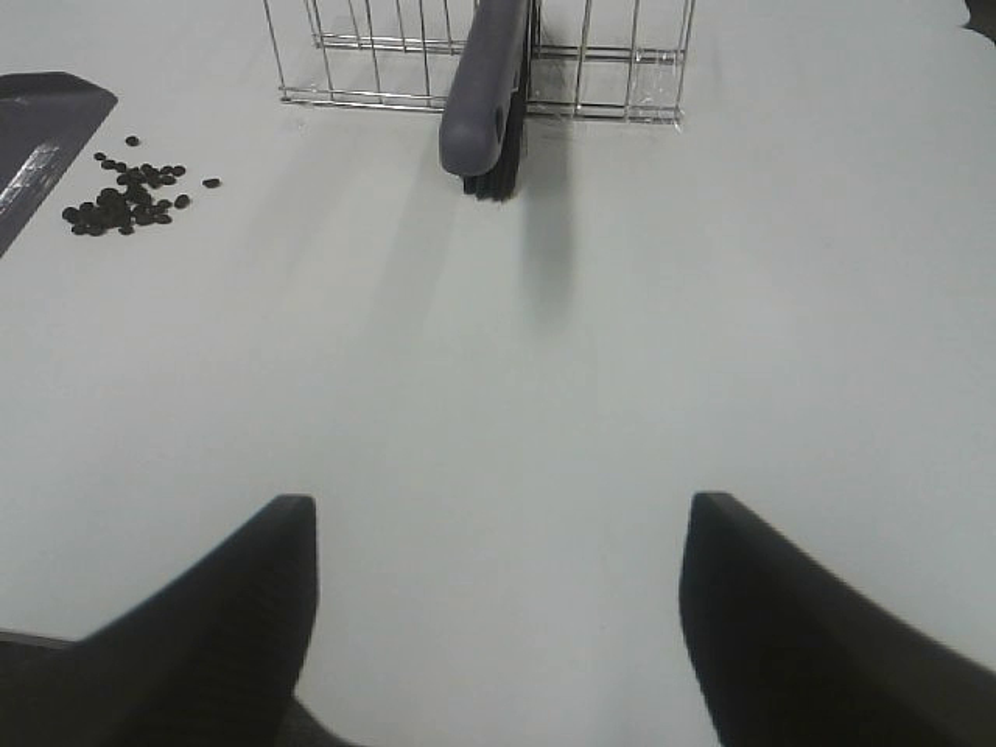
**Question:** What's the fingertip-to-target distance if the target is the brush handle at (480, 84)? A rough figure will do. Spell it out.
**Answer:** Eleven inches.

